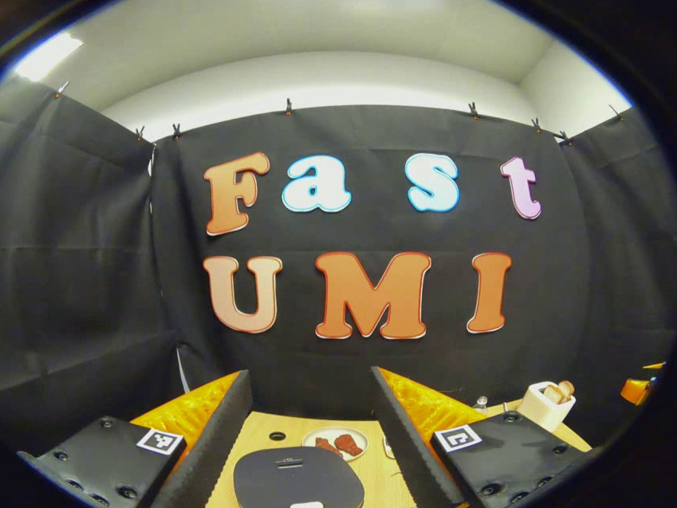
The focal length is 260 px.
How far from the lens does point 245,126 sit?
89.7 cm

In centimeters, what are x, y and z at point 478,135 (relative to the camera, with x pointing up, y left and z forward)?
(54.5, -58.6, 81.5)

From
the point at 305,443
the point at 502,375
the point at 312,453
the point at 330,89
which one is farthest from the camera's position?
the point at 330,89

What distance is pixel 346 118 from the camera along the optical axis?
871 millimetres

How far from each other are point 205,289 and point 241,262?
0.230 meters

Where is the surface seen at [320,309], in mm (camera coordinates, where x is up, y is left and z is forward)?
(-210, 58, 823)

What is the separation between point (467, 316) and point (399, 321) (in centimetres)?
25.1

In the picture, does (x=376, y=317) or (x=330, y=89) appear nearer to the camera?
(x=376, y=317)

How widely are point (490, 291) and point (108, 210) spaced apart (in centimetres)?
140.4

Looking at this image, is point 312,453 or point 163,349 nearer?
point 312,453

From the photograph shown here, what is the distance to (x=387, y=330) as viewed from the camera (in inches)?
31.29

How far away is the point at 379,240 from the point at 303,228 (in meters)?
0.255

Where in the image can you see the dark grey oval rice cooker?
[298, 486]

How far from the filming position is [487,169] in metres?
0.802

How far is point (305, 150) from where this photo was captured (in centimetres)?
87.3

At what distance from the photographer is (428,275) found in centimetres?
79.5

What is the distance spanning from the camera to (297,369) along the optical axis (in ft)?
2.682

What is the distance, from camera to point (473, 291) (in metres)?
0.781
